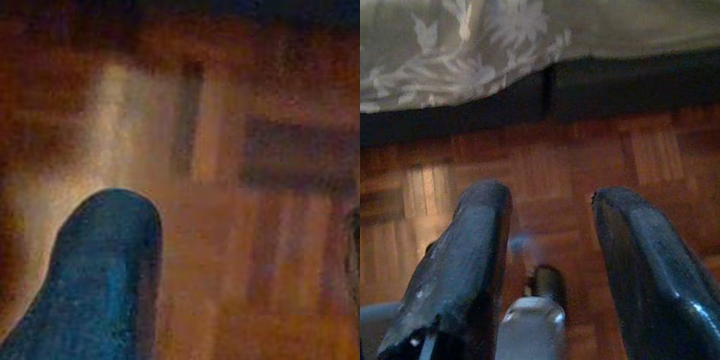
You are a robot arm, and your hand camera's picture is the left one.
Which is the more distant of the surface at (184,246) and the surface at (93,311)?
the surface at (184,246)
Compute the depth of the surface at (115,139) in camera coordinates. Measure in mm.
715 millimeters
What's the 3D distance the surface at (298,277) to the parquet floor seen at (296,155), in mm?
132 millimeters
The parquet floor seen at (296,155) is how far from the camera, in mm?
686 millimeters
